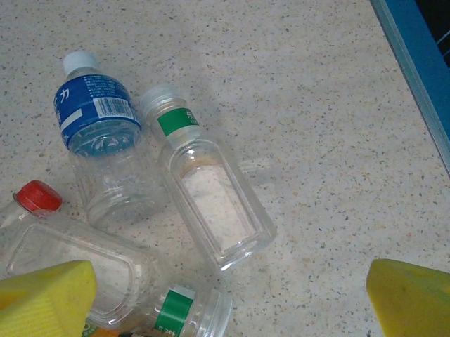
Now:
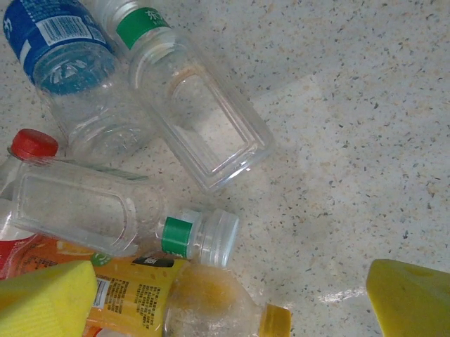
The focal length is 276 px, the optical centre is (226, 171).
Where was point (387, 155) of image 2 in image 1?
[354, 259]
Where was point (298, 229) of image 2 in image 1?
[278, 319]
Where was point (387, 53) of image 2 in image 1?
[355, 180]
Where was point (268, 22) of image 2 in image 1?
[270, 139]
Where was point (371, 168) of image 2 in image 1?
[342, 269]
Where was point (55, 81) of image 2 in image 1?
[96, 147]
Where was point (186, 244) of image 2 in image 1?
[184, 321]
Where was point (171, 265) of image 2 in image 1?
out of view
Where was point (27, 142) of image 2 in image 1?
[37, 193]
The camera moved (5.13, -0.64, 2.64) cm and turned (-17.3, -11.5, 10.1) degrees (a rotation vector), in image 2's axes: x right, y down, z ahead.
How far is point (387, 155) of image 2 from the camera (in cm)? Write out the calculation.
Match in image 1: (354, 259)
Lens distortion: small
With the camera's turn undone = (354, 259) rotated by (17.3, 11.5, -10.1) degrees = (430, 148)
Parallax in x = 430 - 387 = 43 px
Pixels from centre = 430 - 226 = 204 px
Depth = (focal length * move right - pixels from centre * move ahead) / parallax = (276 * 5.13 - 204 * 2.64) / 43 = (1415.88 - 538.56) / 43 = 877.32 / 43 = 20.4 cm
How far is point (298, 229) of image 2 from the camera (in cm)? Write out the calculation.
Match in image 1: (278, 319)
Lens distortion: small
With the camera's turn undone = (278, 319) rotated by (17.3, 11.5, -10.1) degrees = (348, 215)
Parallax in x = 348 - 298 = 50 px
Pixels from centre = 348 - 226 = 122 px
Depth = (focal length * move right - pixels from centre * move ahead) / parallax = (276 * 5.13 - 122 * 2.64) / 50 = (1415.88 - 322.08) / 50 = 1093.8 / 50 = 21.9 cm
